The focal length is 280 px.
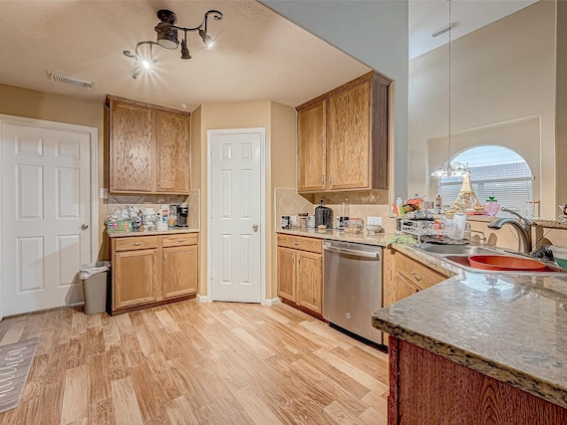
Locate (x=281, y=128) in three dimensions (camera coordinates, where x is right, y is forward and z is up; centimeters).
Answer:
(-3, 349, 104)

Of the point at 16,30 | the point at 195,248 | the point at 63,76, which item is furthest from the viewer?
the point at 195,248

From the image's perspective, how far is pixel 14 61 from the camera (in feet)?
7.77

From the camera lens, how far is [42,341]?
7.73 feet

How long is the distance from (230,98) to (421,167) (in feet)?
11.4

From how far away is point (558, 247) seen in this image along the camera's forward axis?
145 cm

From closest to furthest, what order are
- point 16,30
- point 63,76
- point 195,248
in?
point 16,30
point 63,76
point 195,248

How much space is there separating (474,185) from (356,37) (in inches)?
129

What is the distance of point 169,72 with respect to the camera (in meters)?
2.62

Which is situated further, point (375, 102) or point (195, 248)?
point (195, 248)

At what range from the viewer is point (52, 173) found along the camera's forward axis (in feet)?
10.1

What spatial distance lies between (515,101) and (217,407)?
487 cm

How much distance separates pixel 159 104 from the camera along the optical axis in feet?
11.2

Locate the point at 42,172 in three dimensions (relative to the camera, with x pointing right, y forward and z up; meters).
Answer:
(-2.67, 3.02, 0.44)

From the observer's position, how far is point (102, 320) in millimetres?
2806

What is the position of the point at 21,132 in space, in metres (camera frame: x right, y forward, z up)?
(-2.80, 2.91, 0.85)

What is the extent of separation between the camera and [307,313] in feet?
10.1

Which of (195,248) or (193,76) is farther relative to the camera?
(195,248)

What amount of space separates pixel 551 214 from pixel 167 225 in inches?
191

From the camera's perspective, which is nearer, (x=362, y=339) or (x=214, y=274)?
(x=362, y=339)

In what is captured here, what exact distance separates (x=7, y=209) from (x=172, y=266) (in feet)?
5.75

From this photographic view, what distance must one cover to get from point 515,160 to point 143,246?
493cm

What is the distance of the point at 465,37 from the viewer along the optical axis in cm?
431
